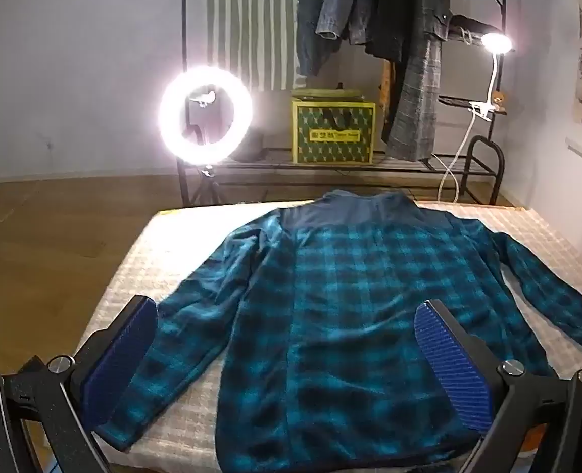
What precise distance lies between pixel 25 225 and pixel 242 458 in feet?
5.626

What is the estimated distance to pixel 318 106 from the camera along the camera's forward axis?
1157 mm

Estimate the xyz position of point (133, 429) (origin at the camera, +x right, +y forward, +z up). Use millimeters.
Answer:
(-211, 328, -270)

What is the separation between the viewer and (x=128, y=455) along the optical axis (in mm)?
297

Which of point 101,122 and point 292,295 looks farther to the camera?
point 101,122

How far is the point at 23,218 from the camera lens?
1.301 metres

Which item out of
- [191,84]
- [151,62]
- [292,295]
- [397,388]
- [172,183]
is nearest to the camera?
[397,388]

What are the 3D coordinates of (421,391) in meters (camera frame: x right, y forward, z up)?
(0.179, 0.366, -0.216)

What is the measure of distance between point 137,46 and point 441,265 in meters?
1.683

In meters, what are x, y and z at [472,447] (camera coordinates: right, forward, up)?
(0.231, 0.279, -0.275)

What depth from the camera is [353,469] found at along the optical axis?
29.0 cm

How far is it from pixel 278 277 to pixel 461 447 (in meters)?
0.423

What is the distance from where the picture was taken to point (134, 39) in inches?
49.21

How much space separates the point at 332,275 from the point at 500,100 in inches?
49.75

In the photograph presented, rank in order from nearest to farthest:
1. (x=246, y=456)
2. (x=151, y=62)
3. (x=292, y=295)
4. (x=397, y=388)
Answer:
(x=246, y=456), (x=397, y=388), (x=292, y=295), (x=151, y=62)

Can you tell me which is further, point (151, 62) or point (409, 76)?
point (151, 62)

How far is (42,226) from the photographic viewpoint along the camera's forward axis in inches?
49.04

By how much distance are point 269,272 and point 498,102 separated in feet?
4.419

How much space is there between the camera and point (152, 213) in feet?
4.481

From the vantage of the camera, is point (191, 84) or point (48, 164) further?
point (48, 164)

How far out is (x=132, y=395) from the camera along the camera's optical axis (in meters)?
0.374

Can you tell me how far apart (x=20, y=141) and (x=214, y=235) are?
2048 mm

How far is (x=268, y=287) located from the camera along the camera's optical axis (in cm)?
54.9
